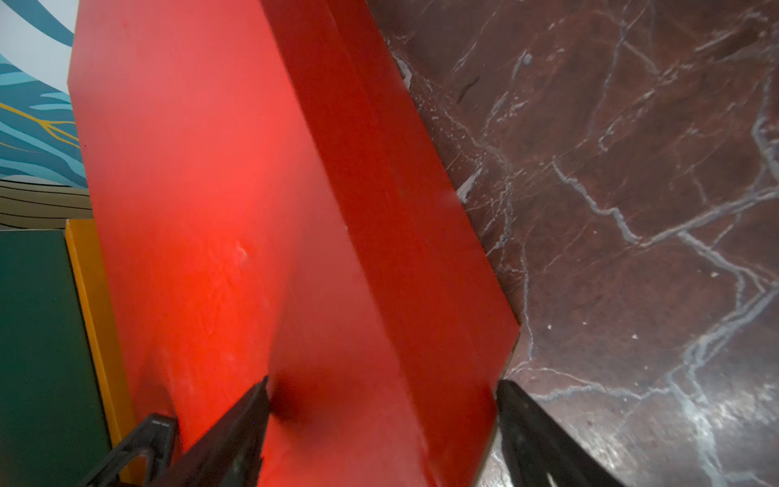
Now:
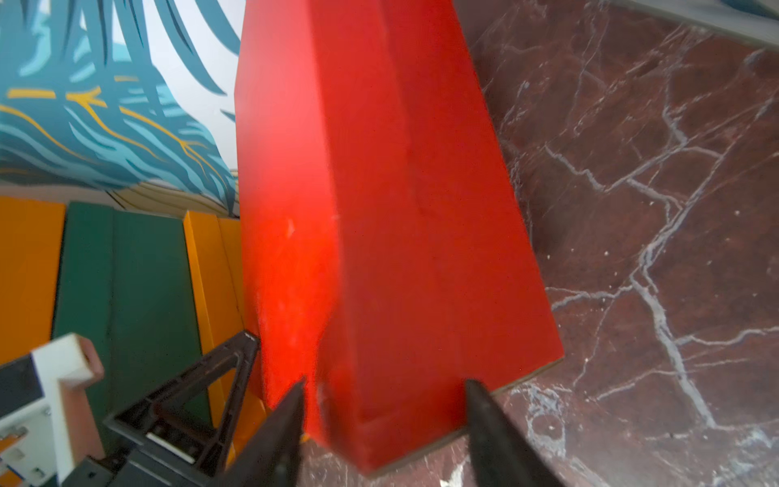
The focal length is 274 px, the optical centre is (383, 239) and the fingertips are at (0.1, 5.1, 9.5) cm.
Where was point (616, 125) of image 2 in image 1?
[669, 140]
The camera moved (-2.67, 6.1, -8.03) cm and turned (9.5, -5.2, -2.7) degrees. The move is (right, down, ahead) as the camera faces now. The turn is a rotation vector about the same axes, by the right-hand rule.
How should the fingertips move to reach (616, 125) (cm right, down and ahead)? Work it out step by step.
Match in image 1: (669, 140)
Lens distortion: small
Without the rotation = (669, 140) rotated by (-9.5, 5.2, 2.7) degrees = (716, 196)
Disparity in x = 716 - 616 = 100 px
Pixels from centre = 716 - 383 = 333 px
Depth = (focal length * move right - pixels from centre * move ahead) / disparity = (274 * (-2.67) - 333 * (-8.03)) / 100 = (-731.58 - (-2673.99)) / 100 = 1942.41 / 100 = 19.4 cm
Right of the camera ≈ 16.6 cm
Down from the camera ≈ -7.6 cm
Offset = (right, down, depth) - fingertips = (16.6, -7.6, 19.4) - (0.1, 5.1, 9.5) = (16.5, -12.7, 9.9) cm
Between the fingers? no
